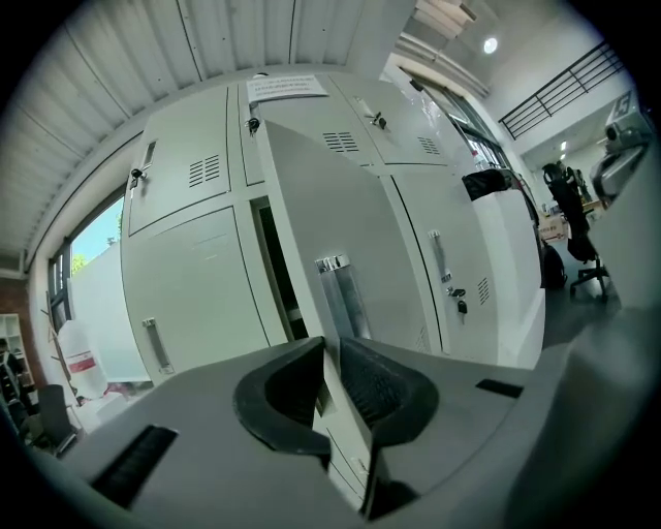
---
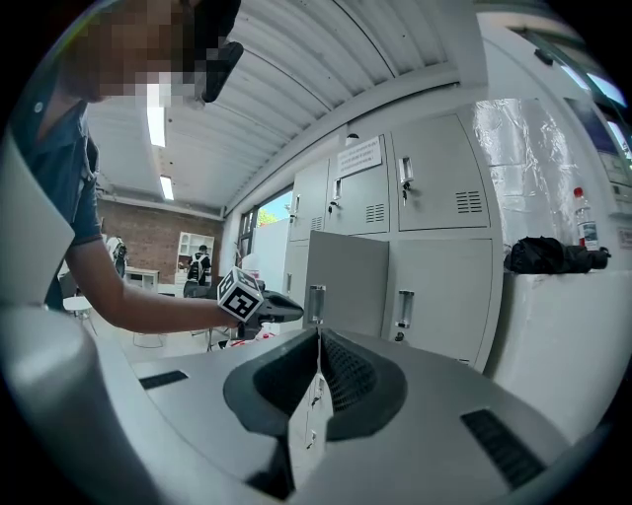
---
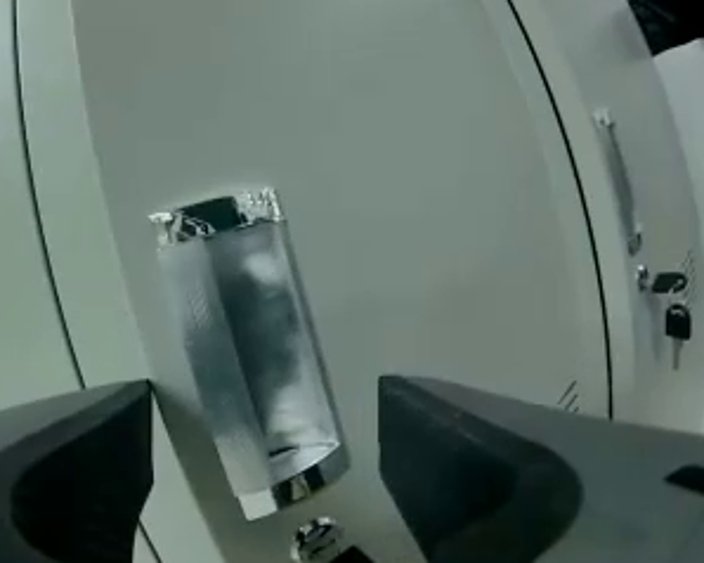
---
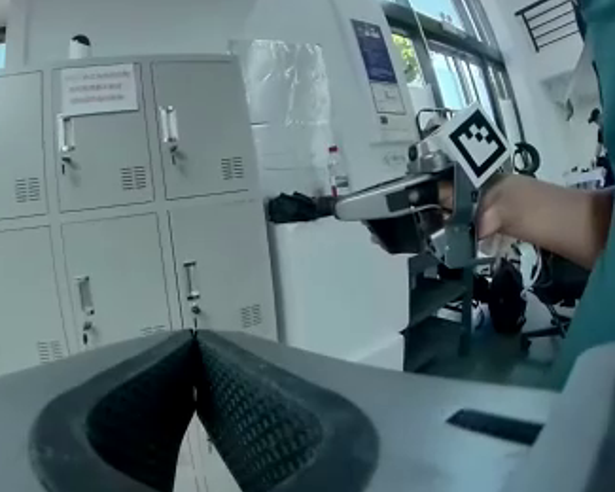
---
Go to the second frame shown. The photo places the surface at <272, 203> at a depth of 3004 mm.
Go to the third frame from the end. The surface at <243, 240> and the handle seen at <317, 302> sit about 4034 mm from each other.
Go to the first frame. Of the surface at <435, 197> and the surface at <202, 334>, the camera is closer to the surface at <202, 334>.
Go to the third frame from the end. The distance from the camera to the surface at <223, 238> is 4125 mm.
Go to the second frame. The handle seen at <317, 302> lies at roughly 382 mm from the camera.
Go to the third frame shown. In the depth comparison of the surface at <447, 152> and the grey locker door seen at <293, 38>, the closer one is the grey locker door seen at <293, 38>.
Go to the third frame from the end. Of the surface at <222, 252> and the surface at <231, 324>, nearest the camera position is the surface at <231, 324>.
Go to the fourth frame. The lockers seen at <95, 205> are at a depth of 601 mm.
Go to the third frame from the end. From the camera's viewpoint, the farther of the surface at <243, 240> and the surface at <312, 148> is the surface at <243, 240>.
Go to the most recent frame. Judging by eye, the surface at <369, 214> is 320 mm from the camera.
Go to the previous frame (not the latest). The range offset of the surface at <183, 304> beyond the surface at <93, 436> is 88 mm.
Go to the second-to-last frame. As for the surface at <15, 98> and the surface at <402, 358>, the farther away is the surface at <402, 358>.
